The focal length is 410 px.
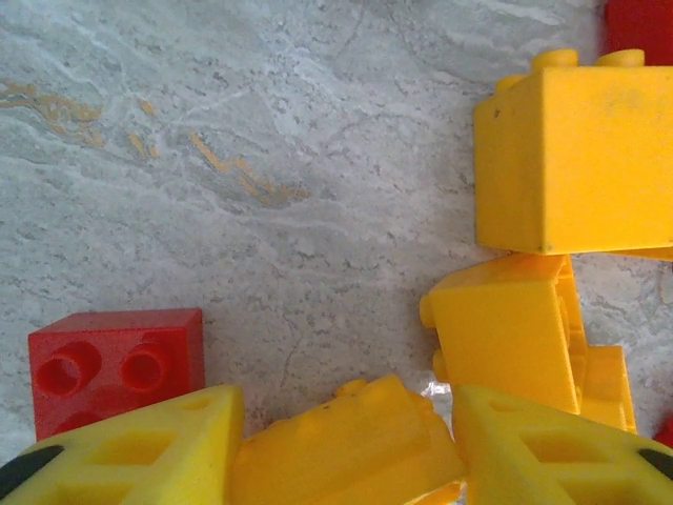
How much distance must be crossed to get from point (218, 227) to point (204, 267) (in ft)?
0.04

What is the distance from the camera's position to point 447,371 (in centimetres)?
10.5

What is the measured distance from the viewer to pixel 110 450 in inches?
2.64

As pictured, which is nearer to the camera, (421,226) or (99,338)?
(99,338)

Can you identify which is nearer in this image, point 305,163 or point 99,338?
point 99,338

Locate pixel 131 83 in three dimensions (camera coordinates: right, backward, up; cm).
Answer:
(-5.2, -10.0, 4.2)

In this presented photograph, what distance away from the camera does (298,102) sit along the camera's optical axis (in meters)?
0.11

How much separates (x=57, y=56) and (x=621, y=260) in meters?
0.16

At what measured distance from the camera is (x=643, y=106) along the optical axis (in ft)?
0.28

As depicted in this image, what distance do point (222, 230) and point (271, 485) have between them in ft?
0.20

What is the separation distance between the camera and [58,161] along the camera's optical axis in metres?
0.10

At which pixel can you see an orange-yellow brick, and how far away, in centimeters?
[347,463], 8.1 centimeters

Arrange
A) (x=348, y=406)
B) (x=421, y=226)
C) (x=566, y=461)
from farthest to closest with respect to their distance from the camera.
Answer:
(x=421, y=226), (x=348, y=406), (x=566, y=461)

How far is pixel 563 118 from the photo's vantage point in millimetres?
84

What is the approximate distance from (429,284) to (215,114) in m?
0.07

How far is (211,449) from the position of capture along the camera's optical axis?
0.07m

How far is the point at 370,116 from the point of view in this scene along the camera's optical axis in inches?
4.29

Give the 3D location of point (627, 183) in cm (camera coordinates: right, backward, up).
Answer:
(6.1, -8.7, 1.5)
